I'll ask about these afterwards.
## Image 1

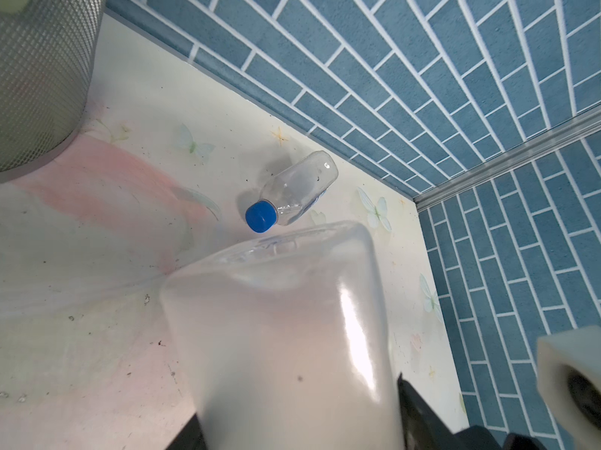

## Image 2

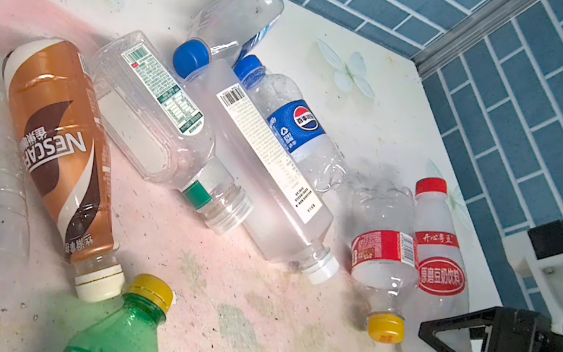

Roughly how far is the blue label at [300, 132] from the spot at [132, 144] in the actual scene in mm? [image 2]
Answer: 168
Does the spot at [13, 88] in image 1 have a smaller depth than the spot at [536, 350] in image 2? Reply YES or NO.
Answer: YES
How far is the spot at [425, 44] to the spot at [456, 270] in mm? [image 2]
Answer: 529
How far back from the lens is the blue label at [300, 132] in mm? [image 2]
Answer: 406
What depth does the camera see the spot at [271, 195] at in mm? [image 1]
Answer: 303
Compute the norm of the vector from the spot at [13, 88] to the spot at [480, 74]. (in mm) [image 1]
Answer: 548
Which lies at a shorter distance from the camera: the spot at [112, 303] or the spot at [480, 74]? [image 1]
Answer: spot at [112, 303]
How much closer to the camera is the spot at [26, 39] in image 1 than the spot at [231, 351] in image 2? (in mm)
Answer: 186
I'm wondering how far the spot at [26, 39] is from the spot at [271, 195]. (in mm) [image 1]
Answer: 203
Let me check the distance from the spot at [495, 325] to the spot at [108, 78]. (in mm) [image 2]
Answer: 368
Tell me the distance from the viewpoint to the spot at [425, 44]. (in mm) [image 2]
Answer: 862
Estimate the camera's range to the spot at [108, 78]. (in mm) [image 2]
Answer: 282
